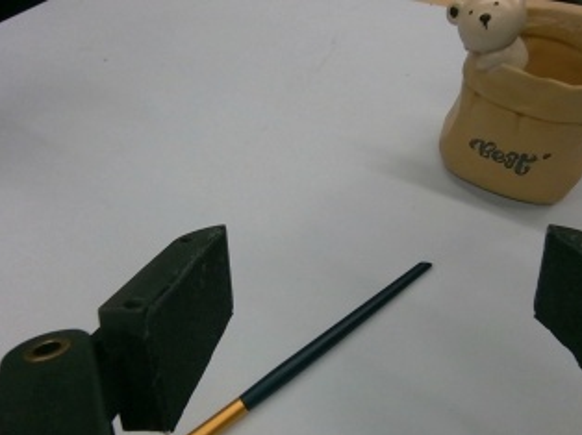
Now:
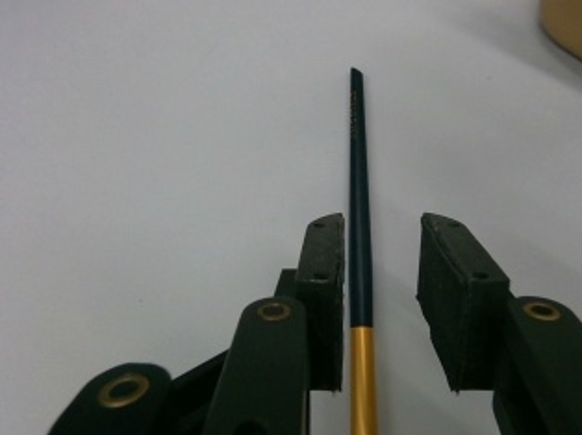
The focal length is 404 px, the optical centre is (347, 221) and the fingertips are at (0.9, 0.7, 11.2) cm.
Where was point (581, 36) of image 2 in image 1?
[470, 171]
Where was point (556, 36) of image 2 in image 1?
[456, 171]
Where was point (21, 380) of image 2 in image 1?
out of view
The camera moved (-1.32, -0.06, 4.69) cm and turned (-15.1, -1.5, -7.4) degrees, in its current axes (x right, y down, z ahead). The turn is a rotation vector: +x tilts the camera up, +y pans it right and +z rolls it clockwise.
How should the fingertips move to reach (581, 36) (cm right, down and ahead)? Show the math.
Match in image 1: (470, 171)
Lens distortion: small
Without the rotation = (470, 171) rotated by (15.1, 1.5, 7.4) degrees = (503, 75)
Disparity in x = 503 − 581 = -78 px
Pixels from centre = 503 − 347 = 156 px
Depth = (focal length × move right − pixels from centre × move ahead) / disparity = (404 × (-1.32) − 156 × 4.69) / (-78) = (-533.28 − 731.64) / (-78) = -1264.92 / (-78) = 16.2 cm
Right of the camera = (x − centre x) × depth / focal length = (581 − 347) × 16.2 / 404 = 9.4 cm
Down from the camera = (y − centre y) × depth / focal length = (36 − 221) × 16.2 / 404 = -7.4 cm
Offset = (right, down, depth) − fingertips = (9.4, -7.4, 16.2) − (0.9, 0.7, 11.2) = (8.5, -8.1, 5.0) cm
Would closing now pinch that exact spot? no
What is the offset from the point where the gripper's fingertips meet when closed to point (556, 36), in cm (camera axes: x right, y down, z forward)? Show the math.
Match in image 1: (456, 171)
Lens distortion: small
Without the rotation = (456, 171) rotated by (15.1, 1.5, 7.4) degrees = (488, 73)
Disparity in x = 488 − 556 = -68 px
Pixels from centre = 488 − 347 = 141 px
Depth = (focal length × move right − pixels from centre × move ahead) / disparity = (404 × (-1.32) − 141 × 4.69) / (-68) = (-533.28 − 661.29) / (-68) = -1194.57 / (-68) = 17.6 cm
Right of the camera ≈ 9.3 cm
Down from the camera ≈ -8.1 cm
Offset = (right, down, depth) − fingertips = (9.3, -8.1, 17.6) − (0.9, 0.7, 11.2) = (8.4, -8.8, 6.4) cm
Would closing now pinch that exact spot? no
